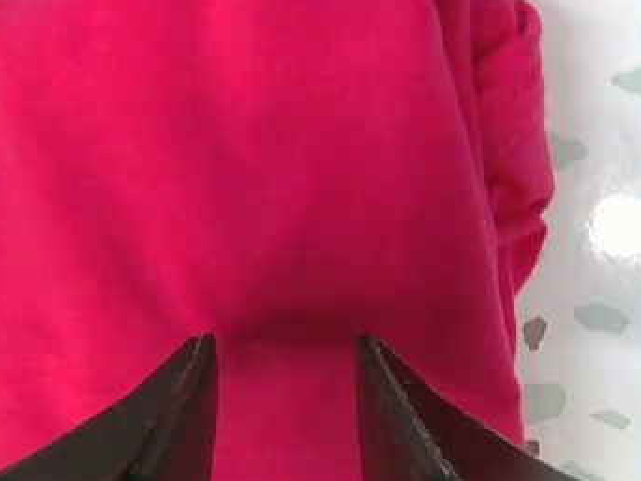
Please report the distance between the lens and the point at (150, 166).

14.7 cm.

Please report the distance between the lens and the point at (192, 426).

11.0 cm.

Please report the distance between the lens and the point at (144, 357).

16.0 cm.

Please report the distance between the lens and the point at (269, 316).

15.2 cm.

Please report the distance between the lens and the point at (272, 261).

14.7 cm.

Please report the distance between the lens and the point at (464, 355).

14.5 cm.

